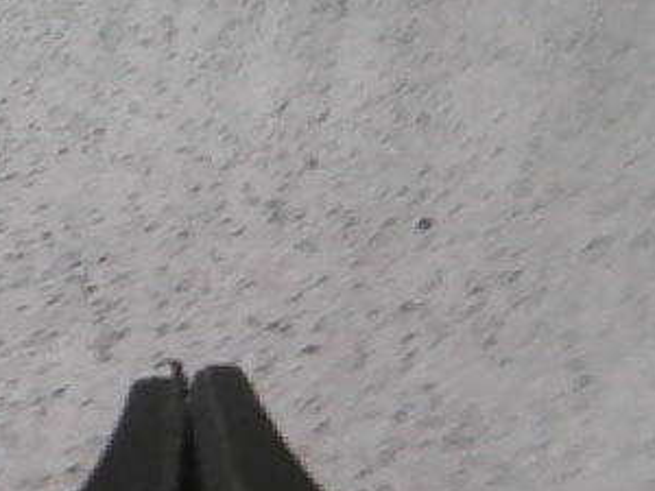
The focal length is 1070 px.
Depth estimate for the surface at (127, 164), please. Tell me briefly. Answer: Looks like 21.8 cm.
Depth estimate for the surface at (18, 90), please. Tell me briefly. Answer: Looks like 23.1 cm.
Depth estimate for the surface at (114, 481), please. Tell me briefly. Answer: Looks like 9.0 cm.
Depth estimate for the surface at (184, 337), please. Tell me briefly. Answer: Looks like 18.5 cm.
